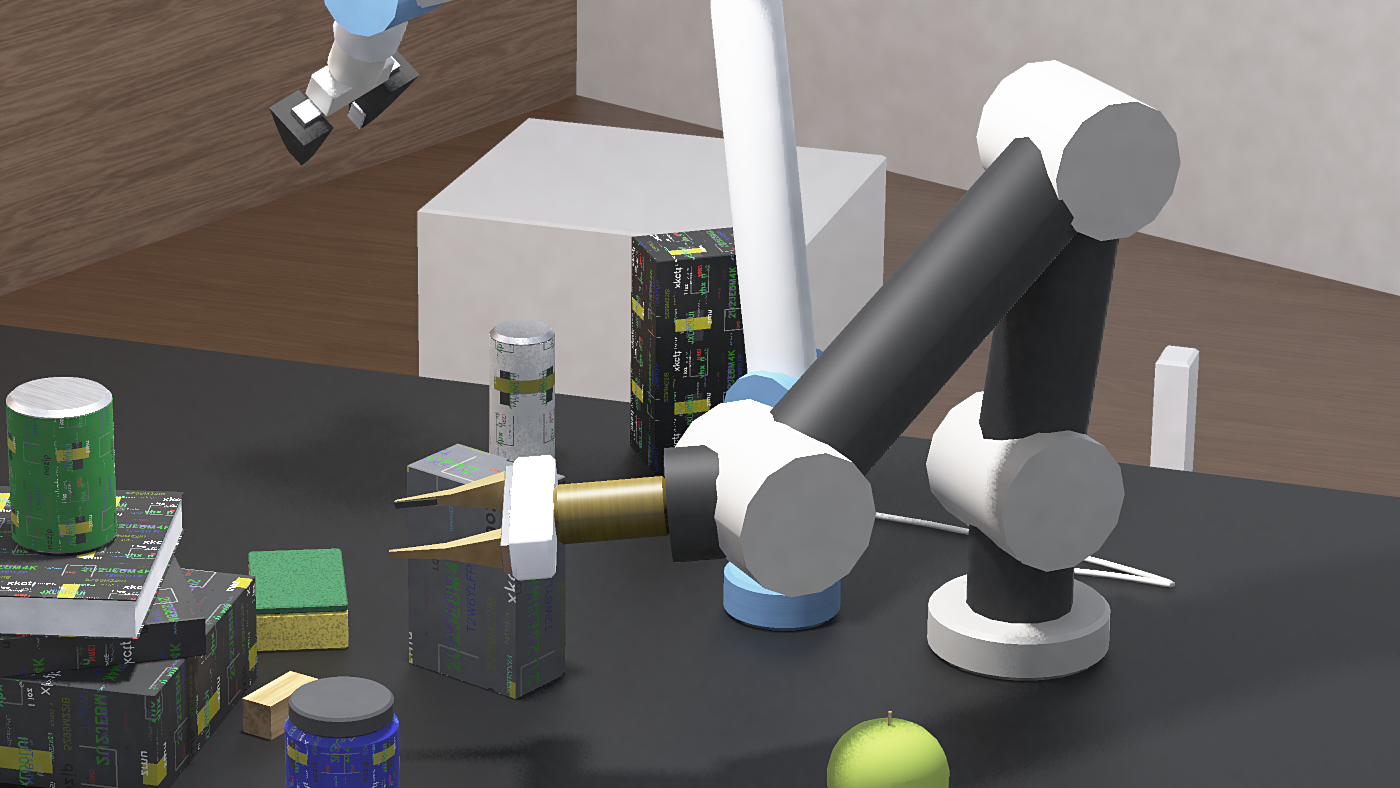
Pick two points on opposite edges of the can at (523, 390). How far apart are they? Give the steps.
Real span ≈ 5.2 cm
Edge pixels: (489, 390), (554, 390)
Span in pixels = 554 - 489 = 65 px
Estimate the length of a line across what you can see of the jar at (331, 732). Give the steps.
Real span ≈ 7.6 cm
Edge pixels: (285, 732), (398, 732)
Span in pixels = 398 - 285 = 113 px
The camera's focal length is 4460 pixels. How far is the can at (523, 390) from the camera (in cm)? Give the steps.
Distance = focal length · real span / span in pixels = 4460 · 5.2 / 65 = 356.8 cm
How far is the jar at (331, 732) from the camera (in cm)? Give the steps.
Distance = focal length · real span / span in pixels = 4460 · 7.6 / 113 = 300.0 cm
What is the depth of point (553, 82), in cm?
717.3
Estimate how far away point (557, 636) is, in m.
3.273
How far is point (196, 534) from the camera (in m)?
3.536
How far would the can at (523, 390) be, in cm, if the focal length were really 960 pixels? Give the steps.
Distance = focal length · real span / span in pixels = 960 · 5.2 / 65 = 76.8 cm
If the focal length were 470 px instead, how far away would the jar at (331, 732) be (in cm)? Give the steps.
Distance = focal length · real span / span in pixels = 470 · 7.6 / 113 = 31.6 cm
